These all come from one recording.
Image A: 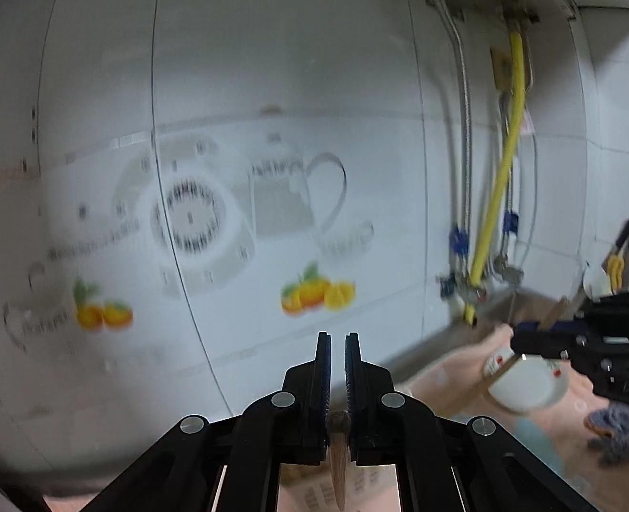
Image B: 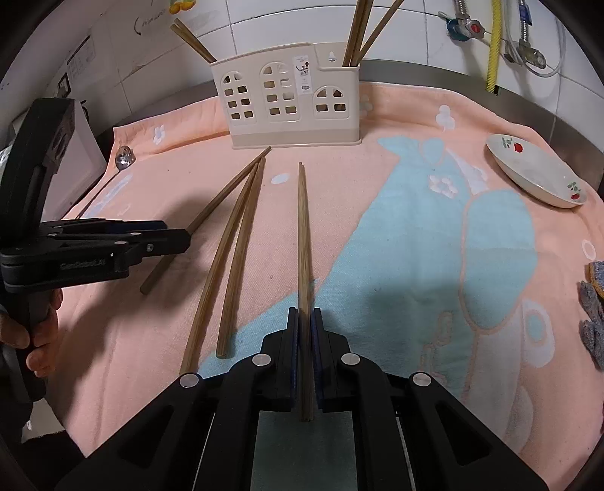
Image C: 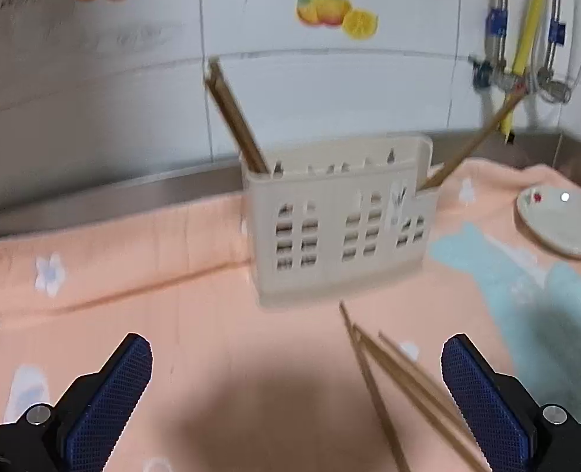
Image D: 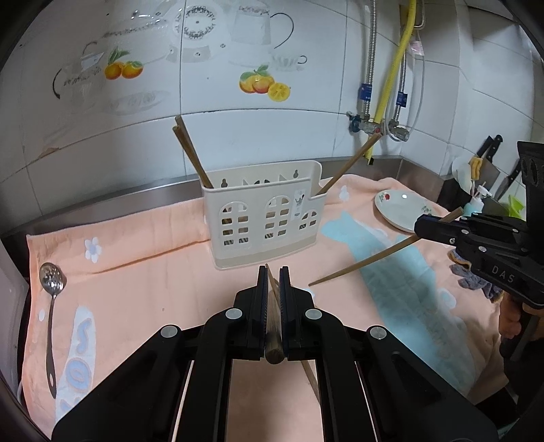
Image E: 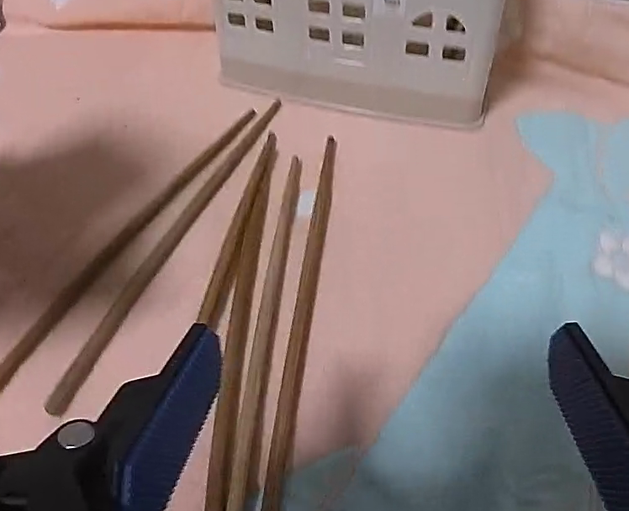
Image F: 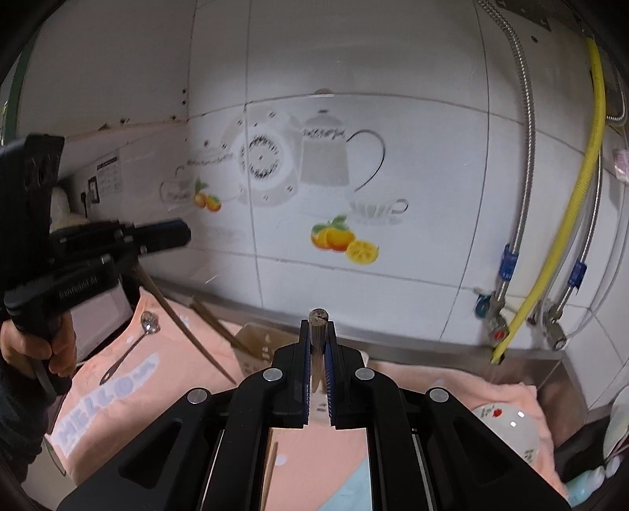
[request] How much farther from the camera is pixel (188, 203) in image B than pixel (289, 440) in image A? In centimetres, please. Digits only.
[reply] 16.4
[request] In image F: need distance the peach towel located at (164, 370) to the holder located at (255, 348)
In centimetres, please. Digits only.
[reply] 24.6
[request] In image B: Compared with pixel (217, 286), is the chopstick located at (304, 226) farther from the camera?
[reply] yes
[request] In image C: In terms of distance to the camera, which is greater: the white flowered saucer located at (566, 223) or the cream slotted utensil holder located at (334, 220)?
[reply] white flowered saucer
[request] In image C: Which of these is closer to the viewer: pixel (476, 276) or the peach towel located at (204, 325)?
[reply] peach towel located at (204, 325)
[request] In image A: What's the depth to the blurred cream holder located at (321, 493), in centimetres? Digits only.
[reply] 25.2
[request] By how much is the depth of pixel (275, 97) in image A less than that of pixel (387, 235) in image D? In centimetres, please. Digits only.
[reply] 15.8
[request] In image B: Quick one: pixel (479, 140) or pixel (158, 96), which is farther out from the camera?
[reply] pixel (158, 96)
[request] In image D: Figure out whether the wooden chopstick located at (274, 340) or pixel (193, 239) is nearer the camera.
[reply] wooden chopstick located at (274, 340)
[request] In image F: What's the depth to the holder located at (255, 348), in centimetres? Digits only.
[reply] 38.7
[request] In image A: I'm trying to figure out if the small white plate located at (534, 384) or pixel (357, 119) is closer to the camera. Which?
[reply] pixel (357, 119)
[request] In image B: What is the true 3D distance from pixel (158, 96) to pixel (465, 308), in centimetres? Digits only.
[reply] 62.8
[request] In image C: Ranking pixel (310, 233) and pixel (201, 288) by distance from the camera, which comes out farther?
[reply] pixel (201, 288)
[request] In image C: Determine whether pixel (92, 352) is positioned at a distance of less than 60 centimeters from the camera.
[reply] yes
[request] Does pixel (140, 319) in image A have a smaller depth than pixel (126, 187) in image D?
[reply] yes
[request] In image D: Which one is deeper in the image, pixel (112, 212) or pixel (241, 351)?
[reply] pixel (112, 212)
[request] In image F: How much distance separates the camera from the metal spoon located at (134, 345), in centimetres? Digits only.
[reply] 46.9
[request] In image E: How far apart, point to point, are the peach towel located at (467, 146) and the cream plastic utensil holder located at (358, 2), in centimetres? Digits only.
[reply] 11.1
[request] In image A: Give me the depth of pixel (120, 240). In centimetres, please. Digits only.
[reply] 23.1
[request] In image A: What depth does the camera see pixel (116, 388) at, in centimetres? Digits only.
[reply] 25.2
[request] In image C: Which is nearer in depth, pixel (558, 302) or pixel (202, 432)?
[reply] pixel (202, 432)
